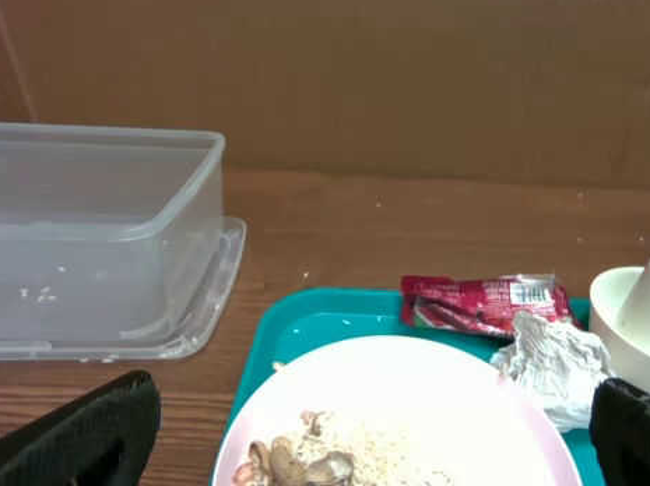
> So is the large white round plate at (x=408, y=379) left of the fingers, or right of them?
Right, I think.
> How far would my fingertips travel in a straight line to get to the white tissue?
It measures 22.0 centimetres.
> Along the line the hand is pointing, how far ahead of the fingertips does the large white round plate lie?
Looks like 15.2 centimetres.
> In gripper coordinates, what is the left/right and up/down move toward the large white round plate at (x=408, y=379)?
It's 2.0 centimetres to the right and 14.0 centimetres down in the gripper's frame.
